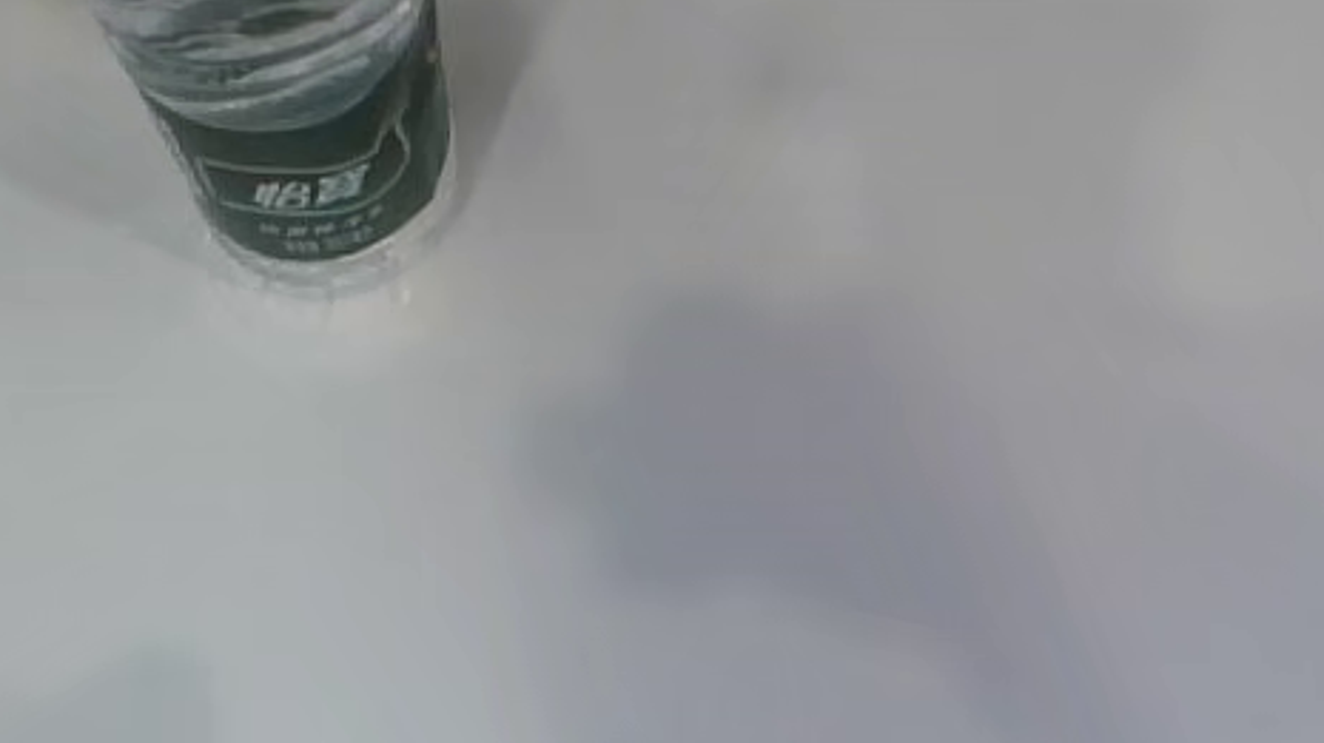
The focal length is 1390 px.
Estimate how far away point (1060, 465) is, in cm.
31.3
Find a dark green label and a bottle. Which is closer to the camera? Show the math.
Dark green label: pixel (320, 192), depth ≈ 27.7 cm
Bottle: pixel (263, 7), depth ≈ 22.9 cm
Depths: 22.9 < 27.7
Closer to the camera: bottle
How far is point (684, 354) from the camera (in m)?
0.32
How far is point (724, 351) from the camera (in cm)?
32.3
